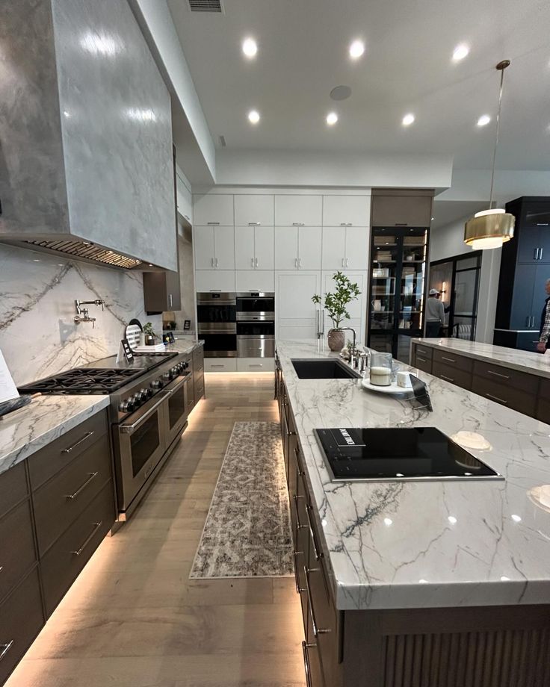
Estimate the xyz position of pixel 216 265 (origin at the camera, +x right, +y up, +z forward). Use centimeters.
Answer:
(-98, 131, 487)

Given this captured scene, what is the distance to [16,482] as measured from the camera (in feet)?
3.27

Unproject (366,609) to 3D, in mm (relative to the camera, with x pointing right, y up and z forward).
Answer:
(159, -464, 507)

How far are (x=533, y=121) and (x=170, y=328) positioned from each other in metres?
5.71

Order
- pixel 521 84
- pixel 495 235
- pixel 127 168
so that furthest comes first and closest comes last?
pixel 521 84 > pixel 495 235 > pixel 127 168

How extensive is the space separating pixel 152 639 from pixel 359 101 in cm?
489

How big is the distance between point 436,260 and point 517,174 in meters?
2.49

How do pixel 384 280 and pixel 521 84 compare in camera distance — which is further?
pixel 384 280

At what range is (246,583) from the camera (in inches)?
57.0

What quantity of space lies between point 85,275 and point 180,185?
8.15ft

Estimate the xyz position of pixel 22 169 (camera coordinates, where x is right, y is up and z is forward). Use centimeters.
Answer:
(-107, 74, 123)

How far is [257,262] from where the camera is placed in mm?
4902

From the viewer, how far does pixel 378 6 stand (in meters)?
2.31

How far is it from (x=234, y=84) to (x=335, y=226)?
240 cm

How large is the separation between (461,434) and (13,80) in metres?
2.24

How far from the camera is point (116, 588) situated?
56.1 inches

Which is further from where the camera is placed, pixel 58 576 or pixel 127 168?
pixel 127 168

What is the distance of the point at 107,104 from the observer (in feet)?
5.21

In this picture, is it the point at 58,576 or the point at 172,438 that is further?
the point at 172,438

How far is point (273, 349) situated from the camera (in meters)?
5.15

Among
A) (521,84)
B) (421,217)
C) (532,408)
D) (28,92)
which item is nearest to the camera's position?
(28,92)

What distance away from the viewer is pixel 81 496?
4.49 feet

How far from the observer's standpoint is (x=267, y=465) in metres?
2.46
